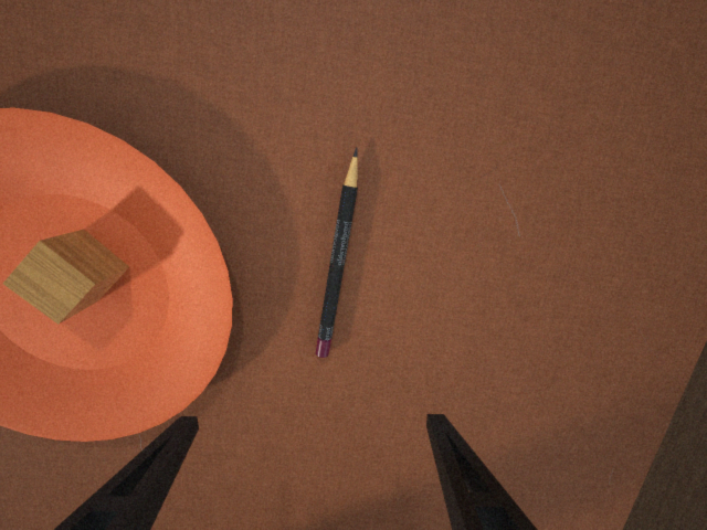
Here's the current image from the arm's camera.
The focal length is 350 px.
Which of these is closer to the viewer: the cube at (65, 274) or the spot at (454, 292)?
the cube at (65, 274)
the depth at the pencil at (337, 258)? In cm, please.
20.1 cm
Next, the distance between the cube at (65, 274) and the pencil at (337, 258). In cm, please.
13.3 cm
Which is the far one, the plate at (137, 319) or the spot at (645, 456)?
the spot at (645, 456)
